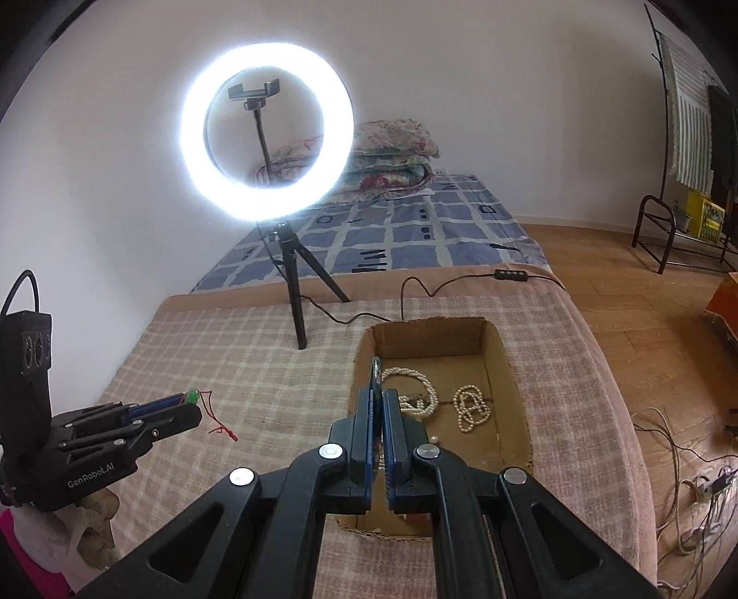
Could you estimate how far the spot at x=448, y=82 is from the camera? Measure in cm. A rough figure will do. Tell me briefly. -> The camera sees the spot at x=448, y=82 at a depth of 104 cm.
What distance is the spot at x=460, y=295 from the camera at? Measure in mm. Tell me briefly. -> Looking through the camera, the spot at x=460, y=295 is about 498 mm away.
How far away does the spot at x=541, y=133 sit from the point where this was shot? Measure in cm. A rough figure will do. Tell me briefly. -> In camera coordinates, the spot at x=541, y=133 has a depth of 111 cm.
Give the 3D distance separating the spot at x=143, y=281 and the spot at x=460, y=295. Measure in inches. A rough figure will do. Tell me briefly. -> As the crow flies, the spot at x=143, y=281 to the spot at x=460, y=295 is 31 in.
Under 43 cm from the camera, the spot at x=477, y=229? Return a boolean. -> false
